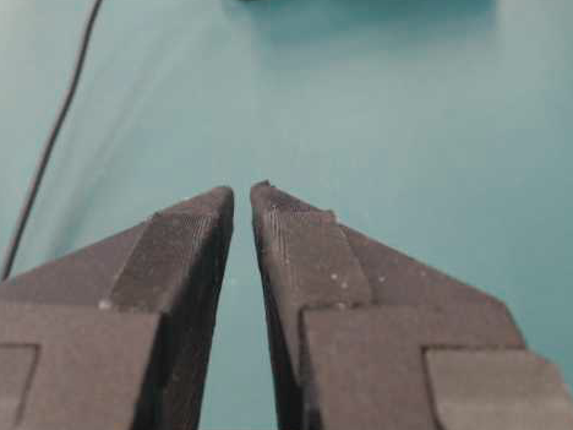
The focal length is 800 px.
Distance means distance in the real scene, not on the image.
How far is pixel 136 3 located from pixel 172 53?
4.0cm

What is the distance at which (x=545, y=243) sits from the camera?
1.011 feet

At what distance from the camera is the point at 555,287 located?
29.9 centimetres

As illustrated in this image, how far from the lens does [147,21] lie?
376 millimetres

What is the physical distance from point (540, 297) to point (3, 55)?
254mm

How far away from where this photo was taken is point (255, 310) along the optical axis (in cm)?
29.2

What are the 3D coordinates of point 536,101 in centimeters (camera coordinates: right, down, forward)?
(10.5, -4.8, 33.8)

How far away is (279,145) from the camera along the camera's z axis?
1.095 ft

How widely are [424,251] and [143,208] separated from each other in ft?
0.362

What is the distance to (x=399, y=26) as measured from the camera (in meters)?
0.368

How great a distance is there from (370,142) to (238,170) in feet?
0.186

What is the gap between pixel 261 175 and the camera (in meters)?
0.325

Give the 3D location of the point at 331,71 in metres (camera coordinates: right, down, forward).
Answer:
(0.020, -0.064, 0.356)

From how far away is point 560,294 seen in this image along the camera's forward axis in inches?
11.70

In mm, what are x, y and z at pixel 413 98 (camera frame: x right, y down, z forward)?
(54, -50, 344)

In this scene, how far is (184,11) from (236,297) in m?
0.157

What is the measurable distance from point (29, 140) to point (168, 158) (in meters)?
0.060

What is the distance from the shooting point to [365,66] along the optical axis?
356 mm
